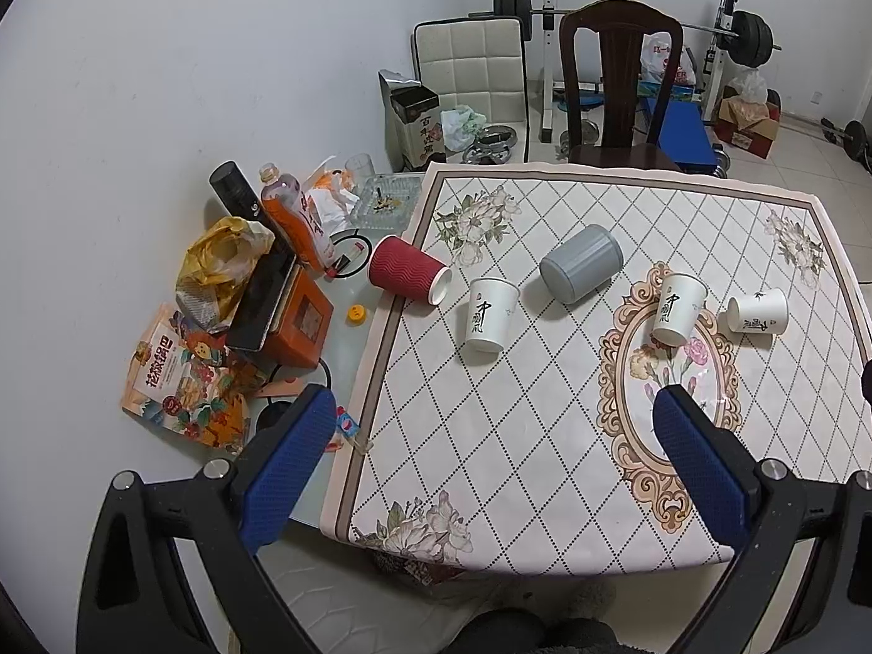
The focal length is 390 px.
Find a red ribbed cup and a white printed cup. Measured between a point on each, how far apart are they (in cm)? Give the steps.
Red ribbed cup: pixel (408, 277), depth ≈ 56.3 cm
White printed cup: pixel (488, 314), depth ≈ 51.7 cm
Gap across the image ≈ 12.9 cm
Depth gap = 56.3 − 51.7 = 4.6 cm
Straight-line distance = √(gap across the image² + depth gap²) = √(12.9² + 4.6²) = 13.7 cm
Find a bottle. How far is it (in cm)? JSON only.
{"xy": [295, 213], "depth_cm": 55.5}
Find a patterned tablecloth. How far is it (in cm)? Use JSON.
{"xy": [540, 413], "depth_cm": 48.7}
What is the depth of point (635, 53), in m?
1.071
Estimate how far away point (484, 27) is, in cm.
118.9
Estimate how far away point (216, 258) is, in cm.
47.2
